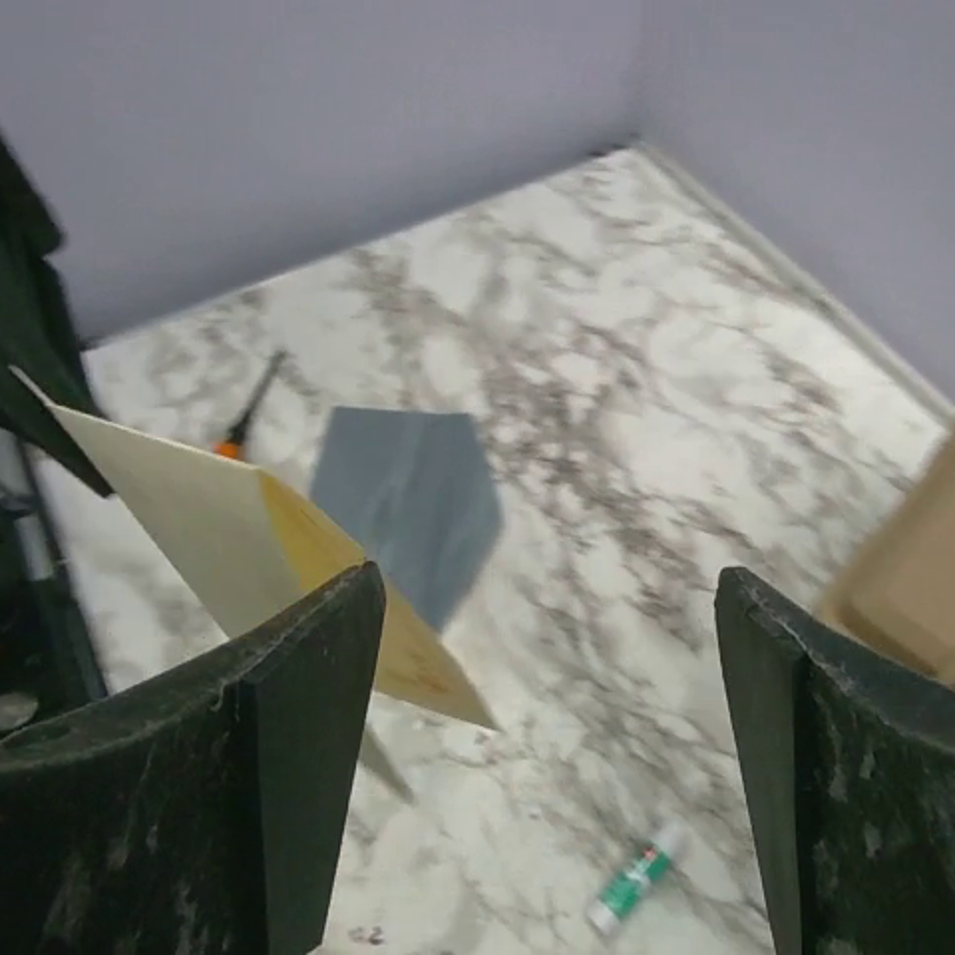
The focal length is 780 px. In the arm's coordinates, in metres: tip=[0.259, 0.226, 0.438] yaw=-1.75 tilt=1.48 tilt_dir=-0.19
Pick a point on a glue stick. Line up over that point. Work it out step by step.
Glue stick: at (625, 890)
Where the gripper would land: (533, 894)
Offset right in the image ≈ 0.058 m
Offset up in the image ≈ 0.000 m
Image right, in the arm's axes = (cos(yaw), sin(yaw)) = (cos(-1.75), sin(-1.75)) = (-0.178, -0.984)
Image up, in the arm's axes = (-sin(yaw), cos(yaw)) = (0.984, -0.178)
Move = offset right × image right + offset up × image up = 0.058 × (-0.178, -0.984) + 0.000 × (0.984, -0.178) = (-0.010, -0.057) m
Goal = tip + move = (0.259, 0.226) + (-0.010, -0.057) = (0.249, 0.169) m
Distance to move = √((-0.010)² + (-0.057)²) = 0.058 m
Lined up before moving (within 0.02 m)? 0.058 ≥ 0.02, so no
